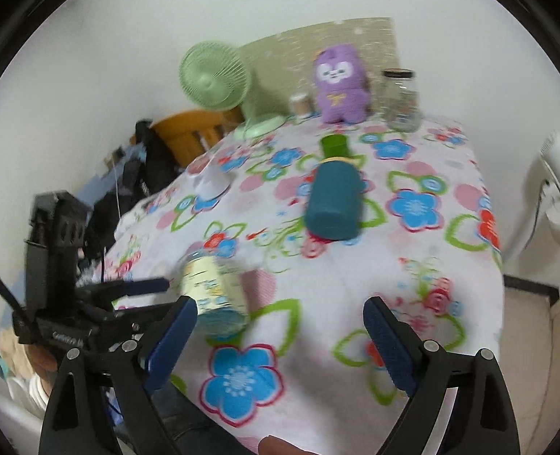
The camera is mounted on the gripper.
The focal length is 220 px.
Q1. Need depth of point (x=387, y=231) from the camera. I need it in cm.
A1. 24.8

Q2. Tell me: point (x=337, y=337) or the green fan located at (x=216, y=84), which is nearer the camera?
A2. point (x=337, y=337)

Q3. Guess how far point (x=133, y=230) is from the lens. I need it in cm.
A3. 45.8

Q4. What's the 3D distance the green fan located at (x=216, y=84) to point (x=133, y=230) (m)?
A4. 0.420

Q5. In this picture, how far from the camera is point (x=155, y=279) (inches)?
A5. 8.8

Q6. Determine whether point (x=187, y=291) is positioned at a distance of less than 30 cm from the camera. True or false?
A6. True.

